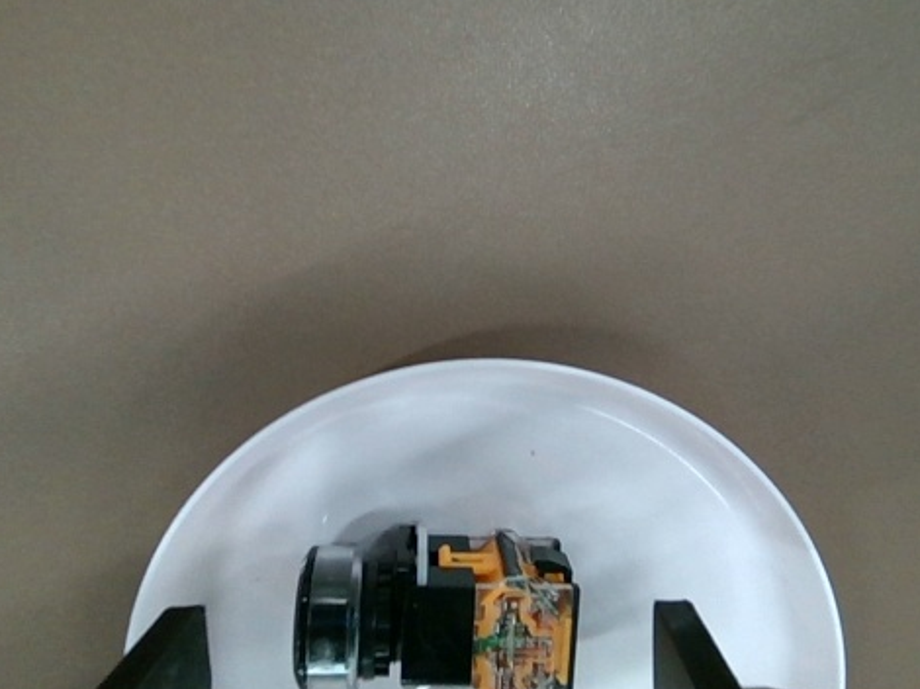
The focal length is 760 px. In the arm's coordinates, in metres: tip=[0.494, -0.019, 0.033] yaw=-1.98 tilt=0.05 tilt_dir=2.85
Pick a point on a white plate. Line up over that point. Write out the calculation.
White plate: at (464, 447)
Going straight down, the gripper lands at: (432, 592)
Error right in the image ≈ 0.008 m
Error up in the image ≈ 0.027 m
Image right, in the arm's axes = (cos(yaw), sin(yaw)) = (cos(-1.98), sin(-1.98)) = (-0.398, -0.917)
Image up, in the arm's axes = (-sin(yaw), cos(yaw)) = (0.917, -0.398)
Move = error right × image right + error up × image up = 0.008 × (-0.398, -0.917) + 0.027 × (0.917, -0.398) = (0.022, -0.018) m
New position = tip + move = (0.494, -0.019) + (0.022, -0.018) = (0.516, -0.037) m
Distance to move = √(0.022² + (-0.018)²) = 0.028 m
Lined up before moving (within 0.02 m)? 0.028 ≥ 0.02, so no
